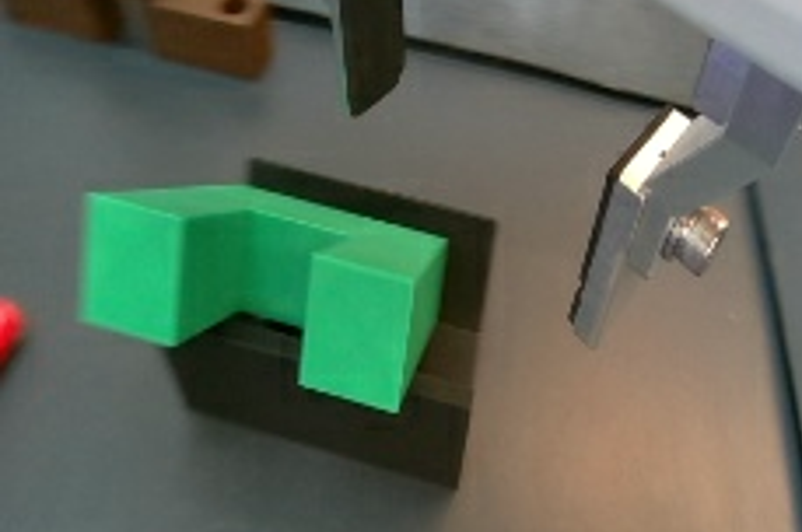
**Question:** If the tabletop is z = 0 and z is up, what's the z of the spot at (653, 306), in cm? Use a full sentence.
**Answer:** Measured up from the tabletop, the spot at (653, 306) is at 0.0 centimeters.

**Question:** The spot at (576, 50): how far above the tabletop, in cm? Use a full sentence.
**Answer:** The spot at (576, 50) is 1.5 centimeters above the tabletop.

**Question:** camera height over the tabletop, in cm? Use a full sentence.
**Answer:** The camera is 21.1 centimeters above the tabletop.

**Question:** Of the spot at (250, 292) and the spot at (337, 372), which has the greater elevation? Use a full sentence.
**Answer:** Of the spot at (250, 292) and the spot at (337, 372), the spot at (337, 372) is higher.

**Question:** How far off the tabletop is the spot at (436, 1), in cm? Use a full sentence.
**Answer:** Measured up from the tabletop, the spot at (436, 1) is at 2.1 centimeters.

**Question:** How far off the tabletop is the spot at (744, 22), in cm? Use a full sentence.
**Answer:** Relative to the tabletop, the height of the spot at (744, 22) is 18.0 centimeters.

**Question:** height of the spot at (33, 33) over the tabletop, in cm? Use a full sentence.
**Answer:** Measured up from the tabletop, the spot at (33, 33) is at 0.0 centimeters.

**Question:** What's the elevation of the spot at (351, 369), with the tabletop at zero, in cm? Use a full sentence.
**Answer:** The spot at (351, 369) is 7.6 centimeters above the tabletop.

